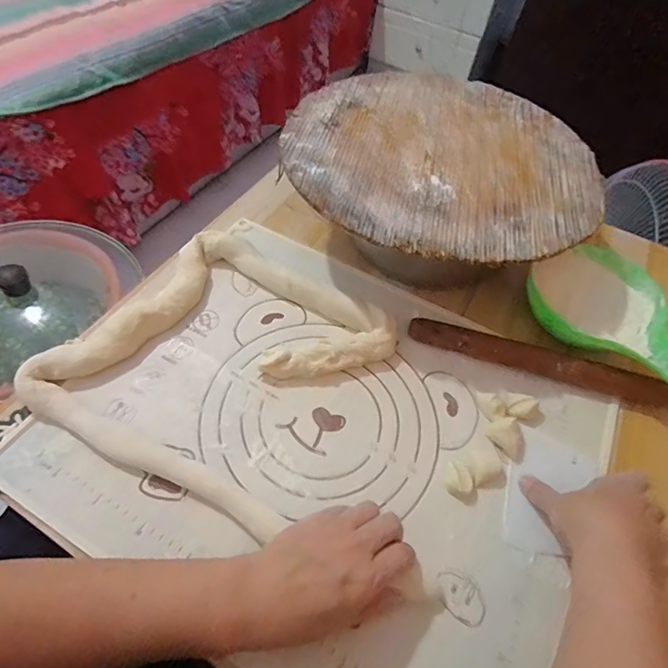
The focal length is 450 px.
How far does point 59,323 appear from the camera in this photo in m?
0.708

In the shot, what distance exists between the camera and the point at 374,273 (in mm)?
577

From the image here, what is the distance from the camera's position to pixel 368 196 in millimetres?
455

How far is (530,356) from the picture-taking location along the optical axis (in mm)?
486

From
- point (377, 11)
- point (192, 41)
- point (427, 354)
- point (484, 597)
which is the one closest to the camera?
point (484, 597)

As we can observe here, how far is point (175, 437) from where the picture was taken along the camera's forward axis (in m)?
0.423

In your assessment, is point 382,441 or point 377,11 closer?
point 382,441

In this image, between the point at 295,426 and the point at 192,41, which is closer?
the point at 295,426

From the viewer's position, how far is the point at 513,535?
0.398 meters

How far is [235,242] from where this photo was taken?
54.6 centimetres

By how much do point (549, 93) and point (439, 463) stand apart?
88.4cm

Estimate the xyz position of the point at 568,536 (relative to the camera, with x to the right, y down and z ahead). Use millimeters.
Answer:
(169, 146, 331)

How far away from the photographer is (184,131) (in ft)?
3.673

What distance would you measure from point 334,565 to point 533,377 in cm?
31.1

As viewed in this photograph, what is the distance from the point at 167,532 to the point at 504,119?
598 millimetres

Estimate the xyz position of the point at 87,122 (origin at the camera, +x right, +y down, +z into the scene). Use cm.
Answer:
(-52.3, -44.8, 92.7)

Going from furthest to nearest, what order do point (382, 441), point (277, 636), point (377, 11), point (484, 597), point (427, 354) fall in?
point (377, 11), point (427, 354), point (382, 441), point (484, 597), point (277, 636)

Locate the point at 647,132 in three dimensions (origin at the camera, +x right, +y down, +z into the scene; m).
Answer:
(0.613, -0.394, 0.889)

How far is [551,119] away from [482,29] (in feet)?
4.476

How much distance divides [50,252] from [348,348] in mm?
580

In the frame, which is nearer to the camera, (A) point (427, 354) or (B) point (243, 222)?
(A) point (427, 354)

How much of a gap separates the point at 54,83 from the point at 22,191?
219 millimetres

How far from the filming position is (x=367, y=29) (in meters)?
1.791
